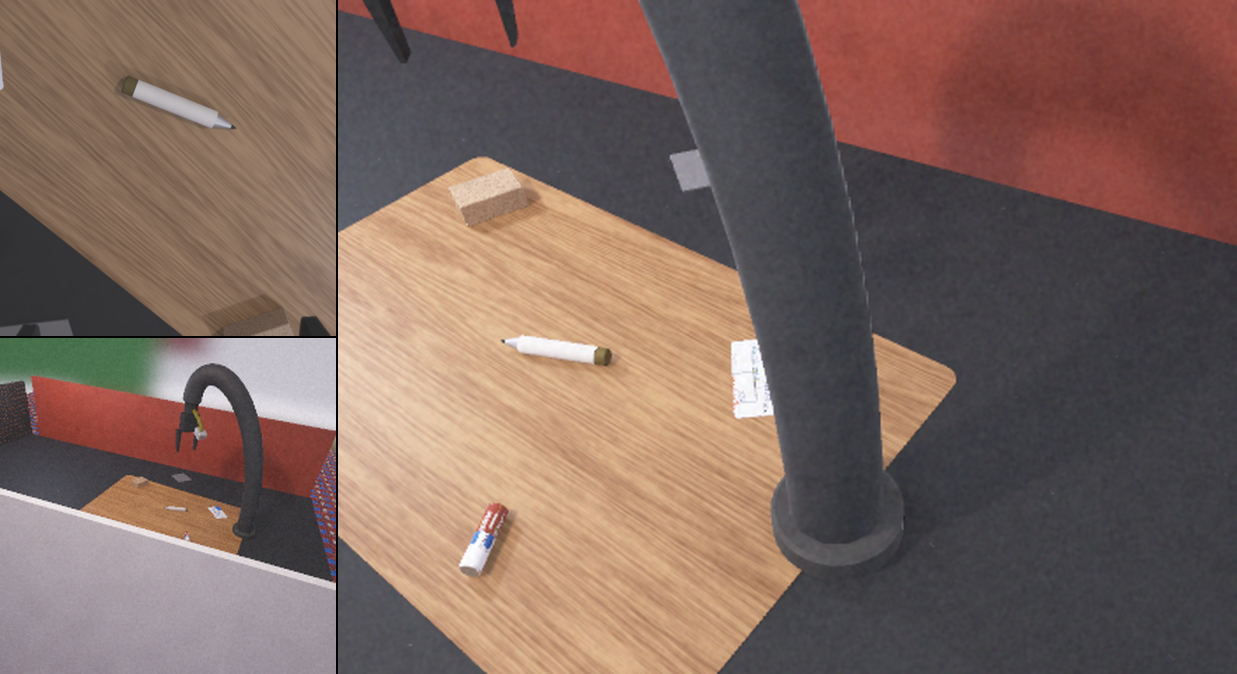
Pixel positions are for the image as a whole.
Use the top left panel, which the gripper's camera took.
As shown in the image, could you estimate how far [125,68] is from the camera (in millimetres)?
347

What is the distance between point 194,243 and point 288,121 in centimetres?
14.4

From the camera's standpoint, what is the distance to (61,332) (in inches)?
17.62

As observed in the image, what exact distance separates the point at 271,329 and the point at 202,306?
72 millimetres

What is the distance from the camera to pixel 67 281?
42.6 cm

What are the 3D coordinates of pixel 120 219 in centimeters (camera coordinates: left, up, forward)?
(4.5, -4.9, 39.8)

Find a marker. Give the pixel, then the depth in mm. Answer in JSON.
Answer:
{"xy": [174, 104], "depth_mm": 342}

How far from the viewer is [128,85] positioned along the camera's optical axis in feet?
1.106

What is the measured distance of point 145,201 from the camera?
39.1 cm

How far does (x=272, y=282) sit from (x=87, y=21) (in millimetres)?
299

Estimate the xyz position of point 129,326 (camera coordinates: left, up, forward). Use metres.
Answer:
(0.041, -0.168, 0.446)

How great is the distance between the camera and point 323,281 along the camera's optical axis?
0.420 metres

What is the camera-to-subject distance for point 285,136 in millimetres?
366

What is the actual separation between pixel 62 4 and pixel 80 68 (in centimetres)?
5.0

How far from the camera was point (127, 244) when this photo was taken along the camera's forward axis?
408mm
